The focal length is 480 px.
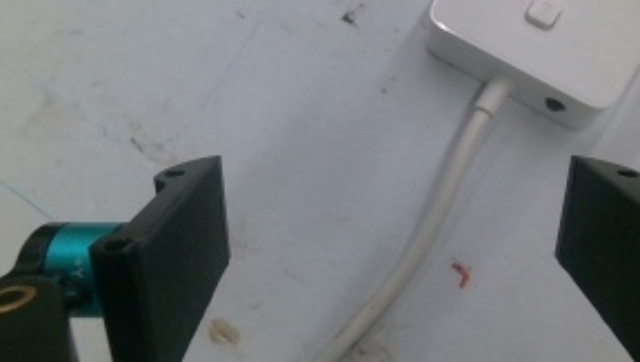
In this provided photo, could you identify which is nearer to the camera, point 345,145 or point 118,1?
point 345,145

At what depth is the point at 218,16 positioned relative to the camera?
25.8 cm

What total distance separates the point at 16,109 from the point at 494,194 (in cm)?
25.5

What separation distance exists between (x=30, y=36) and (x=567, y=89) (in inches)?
11.09

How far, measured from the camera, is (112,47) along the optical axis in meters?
0.268

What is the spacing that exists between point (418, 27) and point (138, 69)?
148 millimetres

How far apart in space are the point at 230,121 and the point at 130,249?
0.177 meters

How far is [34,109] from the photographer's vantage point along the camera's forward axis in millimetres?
271

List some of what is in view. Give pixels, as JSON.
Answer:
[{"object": "white cord", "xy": [410, 263]}]

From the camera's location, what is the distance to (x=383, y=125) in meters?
0.229

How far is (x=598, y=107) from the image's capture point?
183 mm

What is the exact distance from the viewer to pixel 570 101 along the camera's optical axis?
0.189 metres

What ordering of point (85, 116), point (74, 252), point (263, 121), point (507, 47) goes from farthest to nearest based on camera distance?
point (85, 116) → point (263, 121) → point (507, 47) → point (74, 252)

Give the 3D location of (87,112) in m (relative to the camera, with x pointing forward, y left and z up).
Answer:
(0.264, 0.122, 0.037)

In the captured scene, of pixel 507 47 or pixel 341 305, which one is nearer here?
pixel 507 47

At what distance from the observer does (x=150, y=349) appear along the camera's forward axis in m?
0.078

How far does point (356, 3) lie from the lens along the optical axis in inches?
9.57

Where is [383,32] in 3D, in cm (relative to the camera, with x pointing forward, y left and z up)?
(23.7, -3.2, 7.4)
